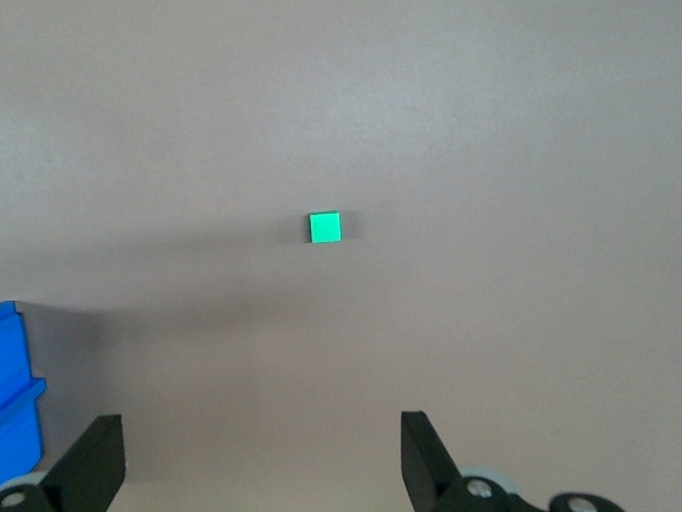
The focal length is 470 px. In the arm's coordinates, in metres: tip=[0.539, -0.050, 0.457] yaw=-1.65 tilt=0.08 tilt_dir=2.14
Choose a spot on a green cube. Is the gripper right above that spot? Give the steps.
Green cube: at (326, 226)
Where the gripper would land: (306, 235)
Offset right in the image ≈ 0.025 m
Offset up in the image ≈ 0.015 m
Image right, in the arm's axes = (cos(yaw), sin(yaw)) = (cos(-1.65), sin(-1.65)) = (-0.079, -0.997)
Image up, in the arm's axes = (-sin(yaw), cos(yaw)) = (0.997, -0.079)
Move = offset right × image right + offset up × image up = 0.025 × (-0.079, -0.997) + 0.015 × (0.997, -0.079) = (0.013, -0.026) m
Goal = tip + move = (0.539, -0.050) + (0.013, -0.026) = (0.552, -0.076) m
Distance to move = √(0.013² + (-0.026)²) = 0.029 m
Lined up (within 0.02 m)? 0.029 ≥ 0.02, so no
